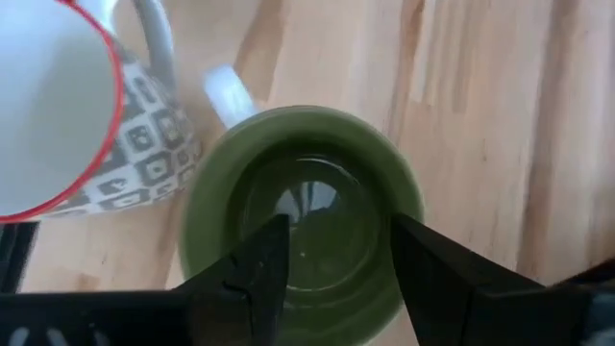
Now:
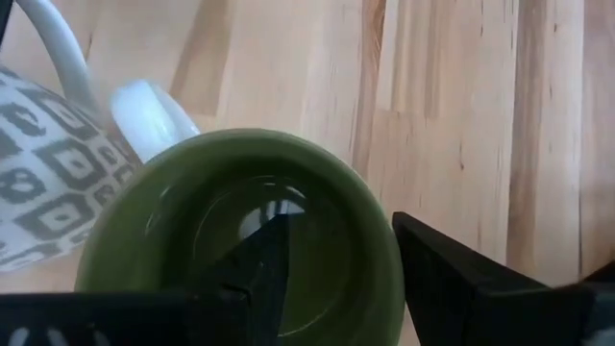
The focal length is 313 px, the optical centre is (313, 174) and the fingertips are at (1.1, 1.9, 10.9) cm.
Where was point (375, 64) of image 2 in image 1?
[410, 60]
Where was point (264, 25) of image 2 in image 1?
[314, 22]
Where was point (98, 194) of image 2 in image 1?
[180, 156]
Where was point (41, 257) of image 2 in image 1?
[138, 200]
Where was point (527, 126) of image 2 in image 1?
[548, 123]
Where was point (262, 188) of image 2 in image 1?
[304, 165]
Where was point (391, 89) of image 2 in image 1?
[424, 84]
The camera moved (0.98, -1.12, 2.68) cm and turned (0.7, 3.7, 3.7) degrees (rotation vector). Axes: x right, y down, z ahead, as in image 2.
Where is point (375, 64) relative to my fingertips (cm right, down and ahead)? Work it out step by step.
In image 1: (410, 60)
Lens distortion: small
Without the rotation = (410, 60) rotated by (-0.7, -3.7, -3.7) degrees = (381, 61)
Parallax in x = 381 - 375 = 6 px, too small to triangulate
Estimated depth ≈ 19.3 cm
Right of the camera = (x - centre x) × depth / focal length = (375 - 313) × 19.3 / 313 = 3.8 cm
Down from the camera = (y - centre y) × depth / focal length = (64 - 174) × 19.3 / 313 = -6.8 cm
From the fingertips = (right, down, depth) - fingertips = (3.8, -6.8, 19.3) - (1.1, 1.9, 10.9) = (2.7, -8.7, 8.4) cm
If I closed now, would that point be between the fingertips? no
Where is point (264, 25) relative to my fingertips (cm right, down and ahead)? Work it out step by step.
In image 1: (314, 22)
Lens distortion: small
Without the rotation = (314, 22) rotated by (-0.7, -3.7, -3.7) degrees = (284, 27)
Parallax in x = 284 - 264 = 20 px
Pixels from centre = 284 - 313 = -29 px
Depth = (focal length × move right - pixels from centre × move ahead) / parallax = (313 × 0.98 - (-29) × 2.68) / 20 = (306.74 - (-77.72)) / 20 = 384.46 / 20 = 19.2 cm
Right of the camera = (x - centre x) × depth / focal length = (264 - 313) × 19.2 / 313 = -3.0 cm
Down from the camera = (y - centre y) × depth / focal length = (25 - 174) × 19.2 / 313 = -9.1 cm
From the fingertips = (right, down, depth) - fingertips = (-3.0, -9.1, 19.2) - (1.1, 1.9, 10.9) = (-4.1, -11.0, 8.3) cm
If I closed now, would that point be between the fingertips? no
